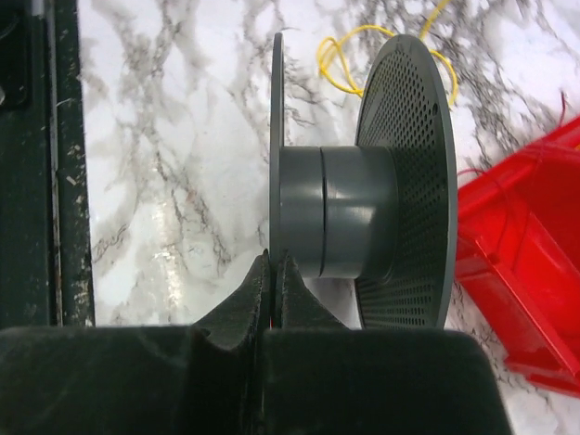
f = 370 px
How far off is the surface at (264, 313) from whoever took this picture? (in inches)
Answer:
3.5 in.
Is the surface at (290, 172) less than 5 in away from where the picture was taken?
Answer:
No.
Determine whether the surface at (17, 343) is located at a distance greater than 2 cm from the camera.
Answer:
Yes.
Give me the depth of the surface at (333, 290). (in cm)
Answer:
31.3 cm.
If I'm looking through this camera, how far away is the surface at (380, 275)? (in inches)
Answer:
7.9 in.
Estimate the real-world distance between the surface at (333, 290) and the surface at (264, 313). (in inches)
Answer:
9.1 in.
